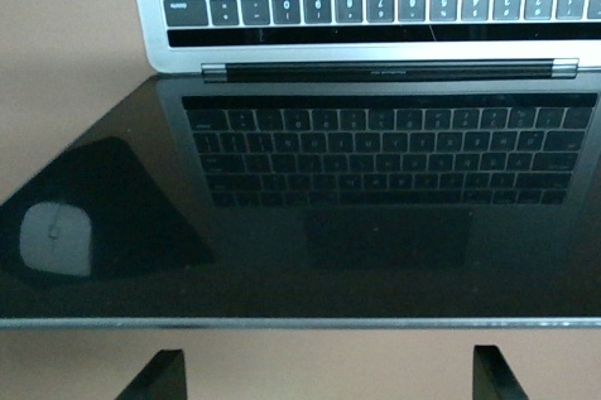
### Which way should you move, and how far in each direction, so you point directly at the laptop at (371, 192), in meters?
0.014 m right, then 0.052 m up

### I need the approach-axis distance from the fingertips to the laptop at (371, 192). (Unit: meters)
0.036 m

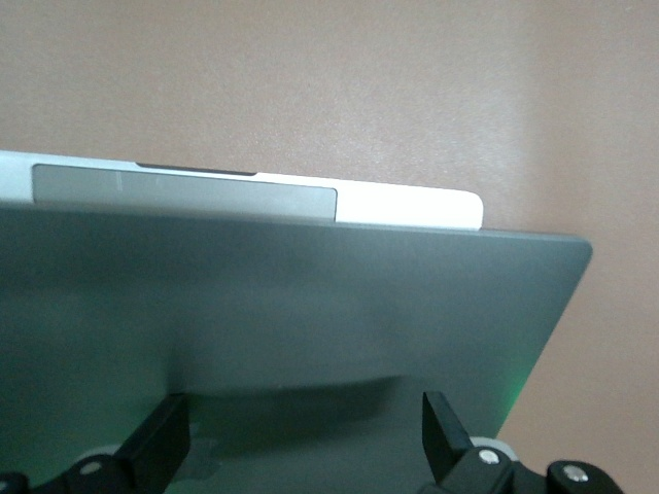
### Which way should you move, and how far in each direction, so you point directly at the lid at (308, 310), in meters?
0.000 m right, then 0.038 m up

